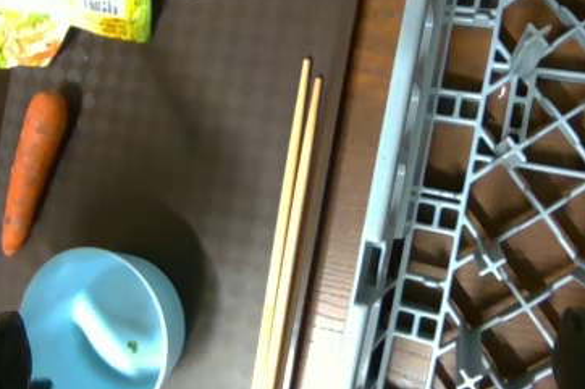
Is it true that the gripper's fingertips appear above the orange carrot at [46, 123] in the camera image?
No.
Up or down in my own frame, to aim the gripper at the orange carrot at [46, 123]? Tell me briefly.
Move the gripper down.
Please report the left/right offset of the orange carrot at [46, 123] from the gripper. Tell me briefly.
Estimate: 19.1 centimeters left.
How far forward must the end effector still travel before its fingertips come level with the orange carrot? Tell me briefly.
Something like 29.6 centimeters.
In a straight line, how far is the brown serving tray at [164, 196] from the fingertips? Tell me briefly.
Around 30.7 centimeters, I'd say.
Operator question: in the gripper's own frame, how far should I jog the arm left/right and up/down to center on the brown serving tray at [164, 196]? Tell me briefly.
Move the gripper 10.0 centimeters left and 11.1 centimeters down.
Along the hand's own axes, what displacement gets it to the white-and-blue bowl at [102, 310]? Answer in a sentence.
The gripper should go 14.9 centimeters left, 19.4 centimeters down and 24.1 centimeters forward.
